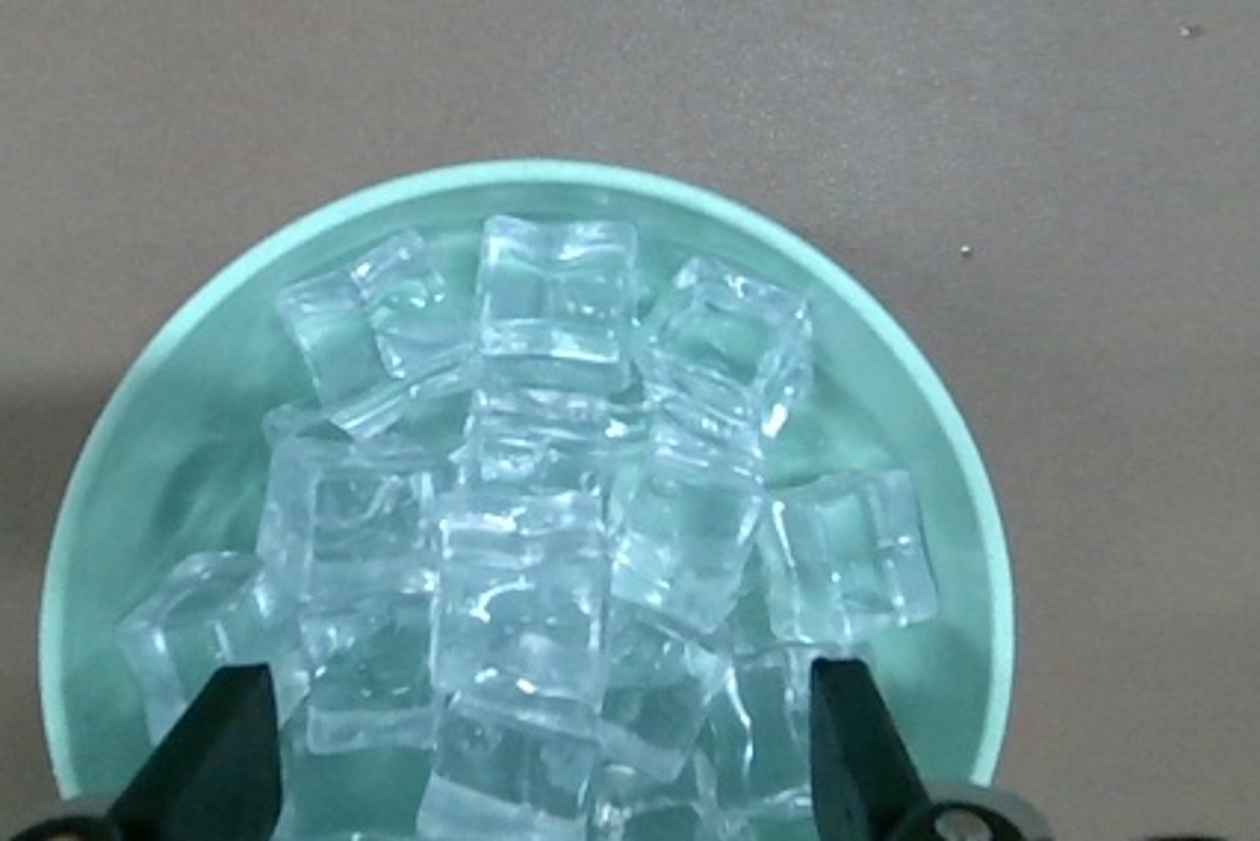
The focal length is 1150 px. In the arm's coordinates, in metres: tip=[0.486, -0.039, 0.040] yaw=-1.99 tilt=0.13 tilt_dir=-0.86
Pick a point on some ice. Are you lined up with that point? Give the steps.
Ice: pixel (842, 535)
Spot straight below the gripper: (542, 687)
Error right in the image: about 0.046 m
Error up in the image: about 0.022 m
Image right, in the arm's axes = (cos(yaw), sin(yaw)) = (cos(-1.99), sin(-1.99)) = (-0.407, -0.913)
Image up, in the arm's axes = (-sin(yaw), cos(yaw)) = (0.913, -0.407)
Move = error right * image right + error up * image up = 0.046 * (-0.407, -0.913) + 0.022 * (0.913, -0.407) = (0.001, -0.051) m
Goal = tip + move = (0.486, -0.039) + (0.001, -0.051) = (0.487, -0.090) m
Length of the move = sqrt(0.001^2 + (-0.051)^2) = 0.051 m
Lined up (within 0.02 m)? 0.051 >= 0.02, so no
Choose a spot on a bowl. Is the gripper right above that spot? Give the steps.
Bowl: pixel (169, 476)
Spot straight below the gripper: (542, 687)
Error right in the image: about -0.052 m
Error up in the image: about 0.034 m
Image right, in the arm's axes = (cos(yaw), sin(yaw)) = (cos(-1.99), sin(-1.99)) = (-0.407, -0.913)
Image up, in the arm's axes = (-sin(yaw), cos(yaw)) = (0.913, -0.407)
Move = error right * image right + error up * image up = -0.052 * (-0.407, -0.913) + 0.034 * (0.913, -0.407) = (0.052, 0.034) m
Goal = tip + move = (0.486, -0.039) + (0.052, 0.034) = (0.538, -0.005) m
Length of the move = sqrt(0.052^2 + 0.034^2) = 0.062 m
Lined up (within 0.02 m)? 0.062 >= 0.02, so no
